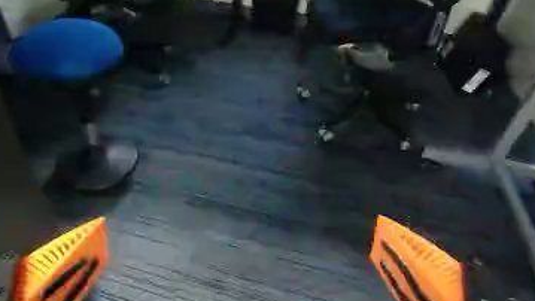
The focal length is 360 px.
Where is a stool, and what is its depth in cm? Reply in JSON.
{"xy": [64, 52], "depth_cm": 103.4}
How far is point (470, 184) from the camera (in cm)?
146.4
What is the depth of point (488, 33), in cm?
201.3
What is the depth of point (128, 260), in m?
1.144
